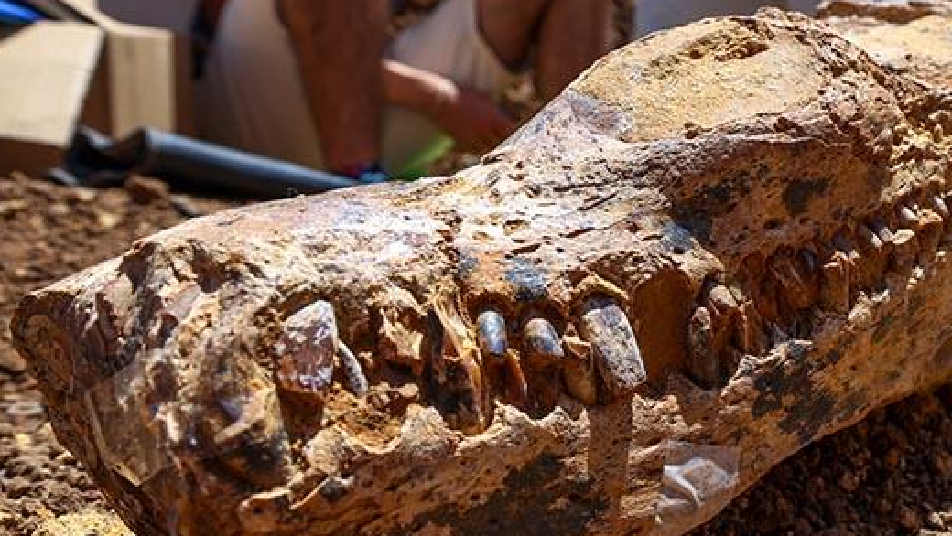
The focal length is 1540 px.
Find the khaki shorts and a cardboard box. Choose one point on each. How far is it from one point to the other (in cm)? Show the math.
Khaki shorts: at (279, 94), depth ≈ 212.3 cm
Cardboard box: at (107, 57), depth ≈ 209.5 cm
Gap across the image ≈ 23.2 cm
Depth gap = 212.3 - 209.5 = 2.8 cm
Total distance = √(gap across the image² + depth gap²) = √(23.2² + 2.8²) = 23.4 cm
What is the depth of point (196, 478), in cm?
97.3
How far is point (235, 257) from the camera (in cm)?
100.4
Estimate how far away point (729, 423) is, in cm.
115.1
